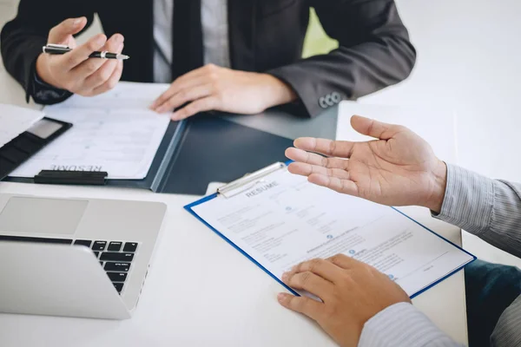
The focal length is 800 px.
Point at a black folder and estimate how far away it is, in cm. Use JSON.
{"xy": [204, 156], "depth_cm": 116.0}
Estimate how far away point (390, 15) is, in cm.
140.0
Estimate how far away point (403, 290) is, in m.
0.943
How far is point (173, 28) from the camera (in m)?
1.472
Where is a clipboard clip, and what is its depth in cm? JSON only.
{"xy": [71, 177], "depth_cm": 111.1}
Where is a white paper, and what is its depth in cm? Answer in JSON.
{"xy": [328, 232], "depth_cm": 102.5}
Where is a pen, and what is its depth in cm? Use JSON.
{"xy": [93, 55], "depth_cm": 118.3}
